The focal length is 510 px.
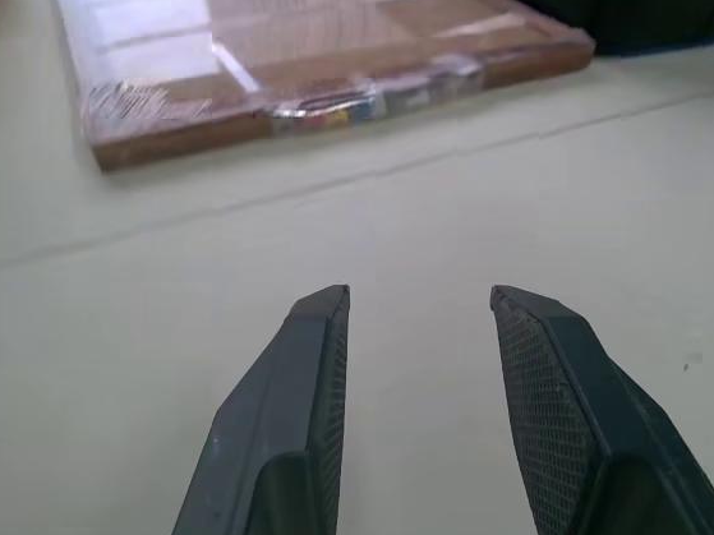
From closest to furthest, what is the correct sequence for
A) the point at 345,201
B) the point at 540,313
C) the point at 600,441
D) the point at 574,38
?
1. the point at 600,441
2. the point at 540,313
3. the point at 345,201
4. the point at 574,38

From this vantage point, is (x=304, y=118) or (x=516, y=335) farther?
(x=304, y=118)

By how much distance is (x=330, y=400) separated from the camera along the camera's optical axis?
67 mm

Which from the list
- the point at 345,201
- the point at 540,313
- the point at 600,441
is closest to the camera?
the point at 600,441

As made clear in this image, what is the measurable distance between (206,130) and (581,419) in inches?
9.45

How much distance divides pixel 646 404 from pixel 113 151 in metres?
0.25

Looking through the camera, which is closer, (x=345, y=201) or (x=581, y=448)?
(x=581, y=448)

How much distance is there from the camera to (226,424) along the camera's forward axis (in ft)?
0.21

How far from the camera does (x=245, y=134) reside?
26.6 cm

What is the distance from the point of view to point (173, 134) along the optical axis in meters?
0.25

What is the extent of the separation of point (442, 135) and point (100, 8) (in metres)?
0.28

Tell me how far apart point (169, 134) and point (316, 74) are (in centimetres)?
9.4

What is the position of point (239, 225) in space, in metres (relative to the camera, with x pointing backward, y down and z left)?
(-0.224, -0.019, 0.051)

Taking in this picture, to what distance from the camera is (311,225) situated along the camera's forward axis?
0.22m

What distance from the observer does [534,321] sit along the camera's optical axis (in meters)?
0.08

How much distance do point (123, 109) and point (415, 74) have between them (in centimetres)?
16.2

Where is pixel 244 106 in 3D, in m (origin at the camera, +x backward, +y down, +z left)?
(-0.267, -0.085, 0.059)

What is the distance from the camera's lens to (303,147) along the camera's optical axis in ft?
0.87

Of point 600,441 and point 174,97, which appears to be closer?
point 600,441

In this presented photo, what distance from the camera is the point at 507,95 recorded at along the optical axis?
316mm

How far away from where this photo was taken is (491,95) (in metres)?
0.31

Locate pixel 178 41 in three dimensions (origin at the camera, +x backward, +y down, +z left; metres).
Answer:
(-0.329, -0.147, 0.116)

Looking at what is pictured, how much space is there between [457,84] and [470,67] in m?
0.02
